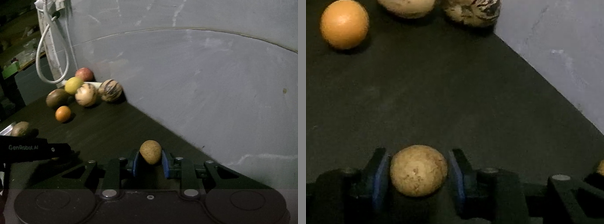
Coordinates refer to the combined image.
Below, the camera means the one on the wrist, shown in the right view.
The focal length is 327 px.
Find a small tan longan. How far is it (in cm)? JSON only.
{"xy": [417, 170], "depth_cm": 14.1}
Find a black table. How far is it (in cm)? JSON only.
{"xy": [327, 106], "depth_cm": 19.1}
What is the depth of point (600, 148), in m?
0.229
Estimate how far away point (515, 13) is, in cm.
27.6
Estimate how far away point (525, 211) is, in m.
0.080
